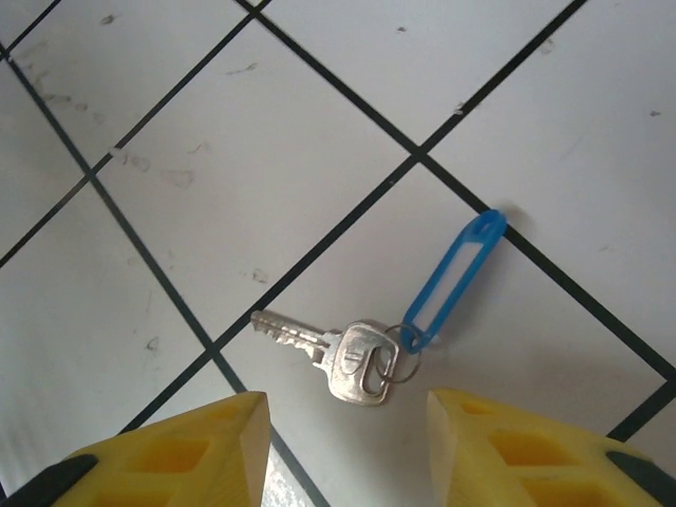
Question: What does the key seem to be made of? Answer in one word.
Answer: Metal

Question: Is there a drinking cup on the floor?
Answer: No, there isn't.

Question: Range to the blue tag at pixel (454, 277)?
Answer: around 13.2 cm

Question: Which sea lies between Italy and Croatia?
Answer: The Adriatic Sea lies between Italy and Croatia.

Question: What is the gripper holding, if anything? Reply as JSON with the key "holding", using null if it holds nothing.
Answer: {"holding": null}

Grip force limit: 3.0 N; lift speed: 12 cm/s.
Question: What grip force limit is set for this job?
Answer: 3.0 N

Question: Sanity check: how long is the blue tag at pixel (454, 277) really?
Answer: around 5.0 cm

